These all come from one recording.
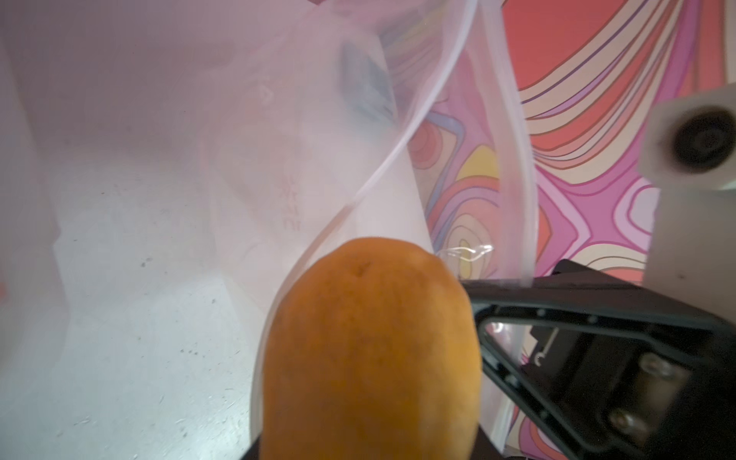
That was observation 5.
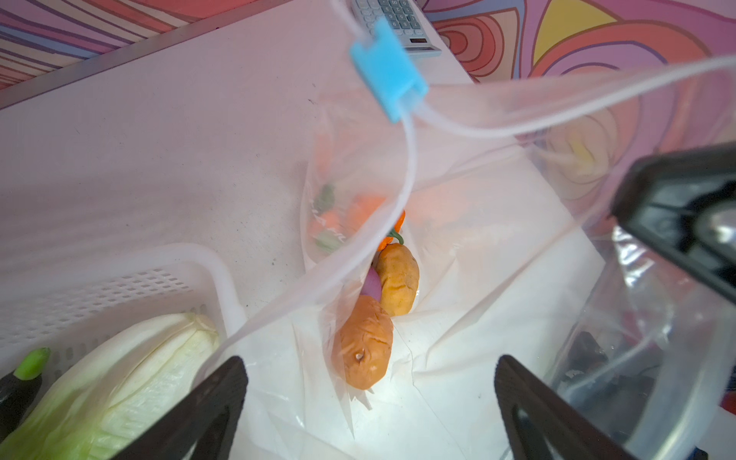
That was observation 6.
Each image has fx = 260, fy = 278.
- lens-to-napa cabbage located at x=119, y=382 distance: 19.1 cm
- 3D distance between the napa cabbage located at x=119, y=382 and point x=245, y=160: 24.5 cm
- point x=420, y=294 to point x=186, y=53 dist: 45.7 cm
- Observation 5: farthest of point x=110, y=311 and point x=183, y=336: point x=183, y=336
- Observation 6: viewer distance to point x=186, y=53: 35.3 cm
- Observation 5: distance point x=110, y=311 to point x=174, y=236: 6.7 cm
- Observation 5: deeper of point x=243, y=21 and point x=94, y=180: point x=243, y=21
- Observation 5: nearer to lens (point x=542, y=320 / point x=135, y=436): point x=542, y=320
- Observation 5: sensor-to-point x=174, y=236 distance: 23.2 cm
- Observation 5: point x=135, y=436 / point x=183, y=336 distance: 6.8 cm
